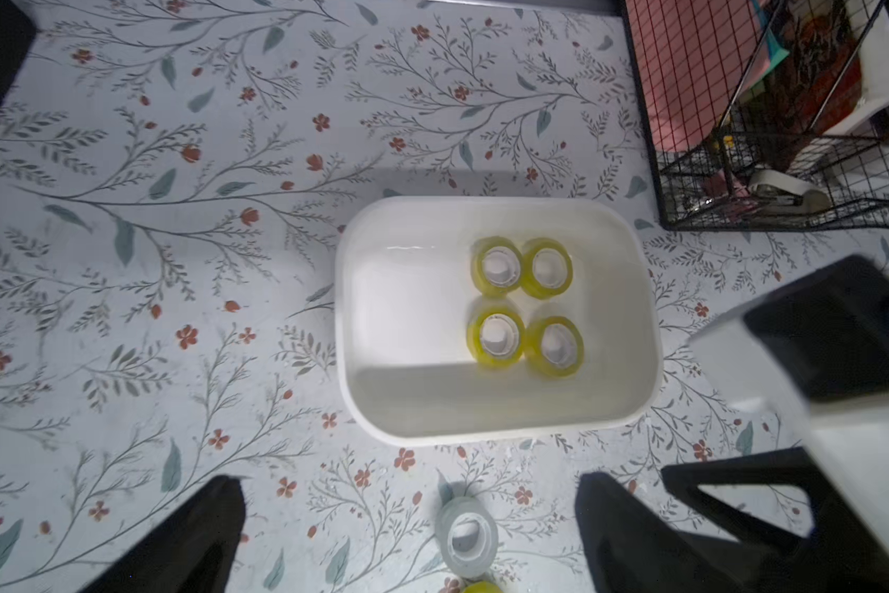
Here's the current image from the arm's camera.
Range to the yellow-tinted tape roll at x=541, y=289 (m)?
0.32 m
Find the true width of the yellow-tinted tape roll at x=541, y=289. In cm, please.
5 cm
